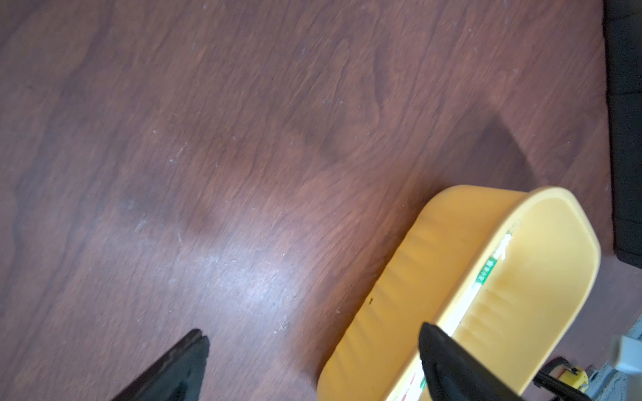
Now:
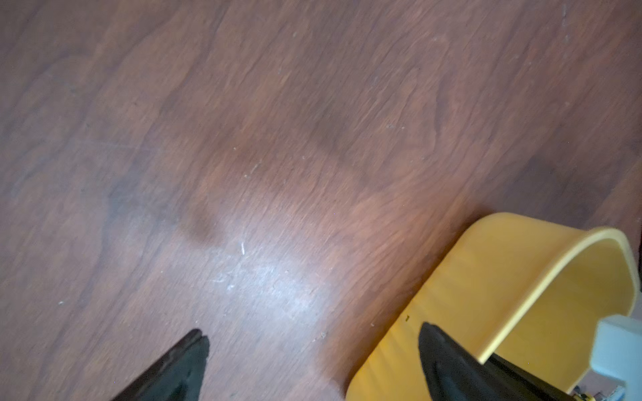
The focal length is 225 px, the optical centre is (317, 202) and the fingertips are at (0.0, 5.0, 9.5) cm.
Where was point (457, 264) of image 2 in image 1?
[417, 242]
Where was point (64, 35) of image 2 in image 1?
out of view
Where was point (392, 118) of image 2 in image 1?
[327, 92]
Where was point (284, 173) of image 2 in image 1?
[215, 156]
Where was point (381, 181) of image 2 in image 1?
[325, 159]
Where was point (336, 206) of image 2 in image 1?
[278, 188]
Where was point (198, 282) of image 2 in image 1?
[134, 278]
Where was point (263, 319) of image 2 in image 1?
[215, 313]
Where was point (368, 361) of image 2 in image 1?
[337, 351]
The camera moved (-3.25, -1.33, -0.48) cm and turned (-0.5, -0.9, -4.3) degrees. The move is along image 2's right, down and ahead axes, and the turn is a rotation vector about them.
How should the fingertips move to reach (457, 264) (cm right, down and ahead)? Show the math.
Same point in image 1: (417, 242)
Lens distortion: small
With the camera's turn undone = (417, 242) rotated by (0.5, 0.9, 4.3) degrees = (418, 248)
Disparity in x = 418 - 457 = -39 px
Pixels from centre = 418 - 317 = 101 px
Depth = (focal length × move right - pixels from centre × move ahead) / disparity = (225 × (-3.25) - 101 × (-0.48)) / (-39) = (-731.25 - (-48.48)) / (-39) = -682.77 / (-39) = 17.5 cm
Right of the camera ≈ 10.9 cm
Down from the camera ≈ 4.5 cm
From the fingertips = (right, down, depth) - fingertips = (10.9, 4.5, 17.5) - (0.0, 5.0, 9.5) = (10.9, -0.5, 8.0) cm
Between the fingers? no
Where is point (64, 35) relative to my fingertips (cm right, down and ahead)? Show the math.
Same point in image 1: out of view, so can't triangulate
Depth by eye ≈ 8.6 cm
Right of the camera ≈ -9.7 cm
Down from the camera ≈ -6.0 cm
From the fingertips = (right, down, depth) - fingertips = (-9.7, -6.0, 8.6) - (0.0, 5.0, 9.5) = (-9.7, -11.0, -0.9) cm
Between the fingers? no
